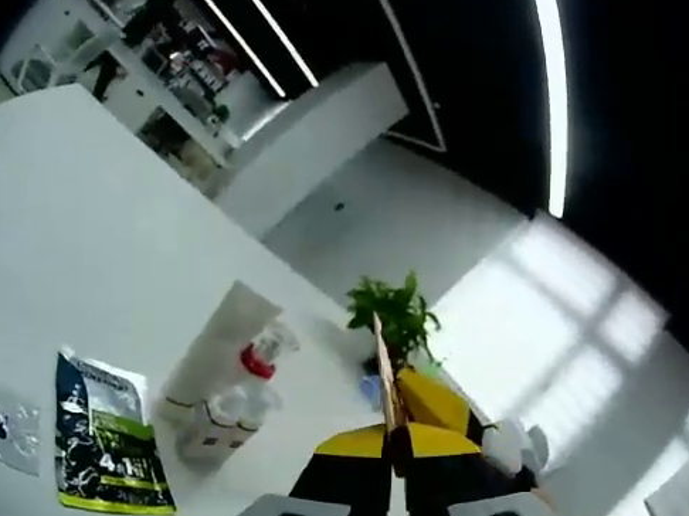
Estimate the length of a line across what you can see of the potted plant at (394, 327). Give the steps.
Physical span ≈ 33.5 cm
Endpoints: (371, 279), (408, 356)
Span in the image = √((408 − 371)² + (356 − 279)²) = 85 px
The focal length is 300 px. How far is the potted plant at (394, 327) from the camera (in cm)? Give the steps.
Depth = focal length × physical span / span in the image = 300 × 33.5 / 85 = 118.2 cm
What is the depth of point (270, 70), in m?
4.131
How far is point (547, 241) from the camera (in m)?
2.461
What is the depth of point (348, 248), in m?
3.082
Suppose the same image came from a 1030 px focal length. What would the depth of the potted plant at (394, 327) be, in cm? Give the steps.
Depth = focal length × physical span / span in the image = 1030 × 33.5 / 85 = 405.9 cm
